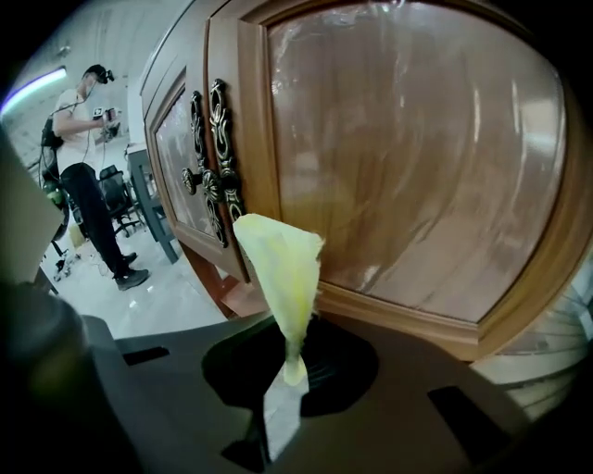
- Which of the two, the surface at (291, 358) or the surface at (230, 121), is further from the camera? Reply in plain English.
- Probably the surface at (291, 358).
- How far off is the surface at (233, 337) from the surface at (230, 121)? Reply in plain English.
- Somewhere around 12.4 centimeters.
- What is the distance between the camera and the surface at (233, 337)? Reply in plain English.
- Close to 5.6 centimeters.
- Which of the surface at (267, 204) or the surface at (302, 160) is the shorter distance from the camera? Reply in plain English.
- The surface at (302, 160) is closest.
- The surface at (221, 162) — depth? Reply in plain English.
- I'd say 8.3 centimeters.
